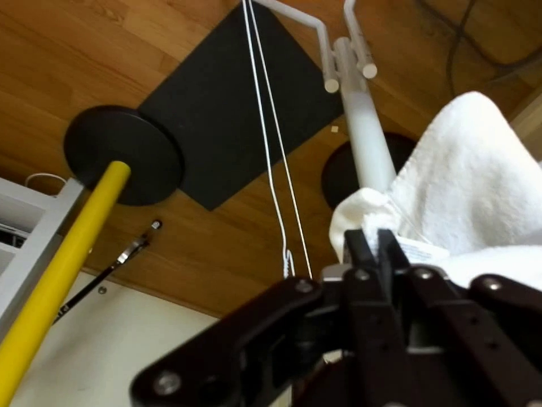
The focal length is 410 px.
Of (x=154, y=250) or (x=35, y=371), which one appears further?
(x=154, y=250)

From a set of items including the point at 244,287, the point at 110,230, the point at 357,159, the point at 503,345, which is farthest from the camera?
the point at 244,287

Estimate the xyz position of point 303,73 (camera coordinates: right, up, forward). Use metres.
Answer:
(0.090, 0.356, 1.131)

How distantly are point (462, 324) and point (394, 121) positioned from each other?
1222mm

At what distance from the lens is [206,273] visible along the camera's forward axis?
170.1 centimetres

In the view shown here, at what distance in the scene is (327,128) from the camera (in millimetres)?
1236

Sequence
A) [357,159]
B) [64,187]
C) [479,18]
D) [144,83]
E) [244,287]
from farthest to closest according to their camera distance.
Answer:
[244,287] → [64,187] → [144,83] → [479,18] → [357,159]

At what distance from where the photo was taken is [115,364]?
4.685 ft

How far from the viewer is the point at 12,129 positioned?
1307mm

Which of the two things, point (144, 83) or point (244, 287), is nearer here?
point (144, 83)

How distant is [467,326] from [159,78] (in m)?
1.20

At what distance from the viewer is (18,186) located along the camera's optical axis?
50.92 inches

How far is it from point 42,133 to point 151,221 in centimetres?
44.0

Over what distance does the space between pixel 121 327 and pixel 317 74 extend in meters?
1.12

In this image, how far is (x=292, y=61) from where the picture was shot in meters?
1.11

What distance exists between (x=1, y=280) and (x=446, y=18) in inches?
50.75

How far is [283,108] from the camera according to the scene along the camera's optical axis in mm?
1201

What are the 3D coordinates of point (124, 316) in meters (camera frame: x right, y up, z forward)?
(-0.544, -0.421, 1.581)

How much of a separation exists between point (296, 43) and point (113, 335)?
1160mm

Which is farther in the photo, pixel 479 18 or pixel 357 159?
pixel 479 18

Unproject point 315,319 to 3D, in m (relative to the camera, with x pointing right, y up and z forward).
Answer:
(0.013, -0.033, 0.119)

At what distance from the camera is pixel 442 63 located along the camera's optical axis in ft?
3.66

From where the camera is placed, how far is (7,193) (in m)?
1.26
